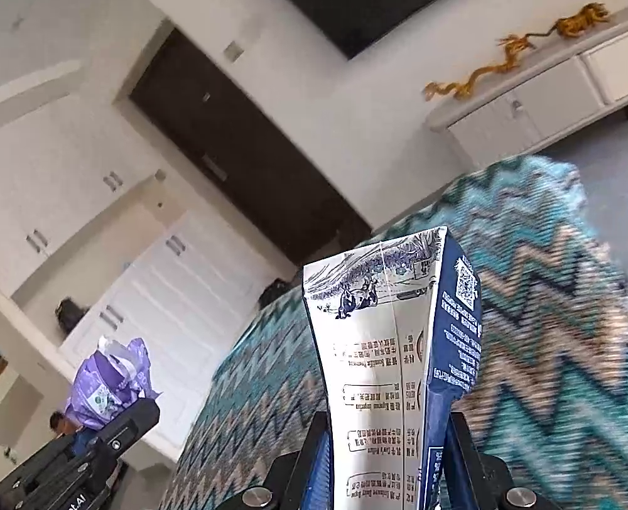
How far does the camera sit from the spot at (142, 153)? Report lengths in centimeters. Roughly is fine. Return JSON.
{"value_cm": 265}
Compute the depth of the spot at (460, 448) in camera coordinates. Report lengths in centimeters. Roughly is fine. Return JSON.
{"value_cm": 8}
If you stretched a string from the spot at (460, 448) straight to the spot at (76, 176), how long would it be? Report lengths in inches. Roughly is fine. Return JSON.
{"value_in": 107}
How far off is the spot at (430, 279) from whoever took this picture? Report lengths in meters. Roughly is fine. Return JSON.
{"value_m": 0.10}
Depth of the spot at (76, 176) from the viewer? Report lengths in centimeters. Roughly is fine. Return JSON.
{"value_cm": 219}
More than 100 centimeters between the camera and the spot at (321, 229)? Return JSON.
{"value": true}
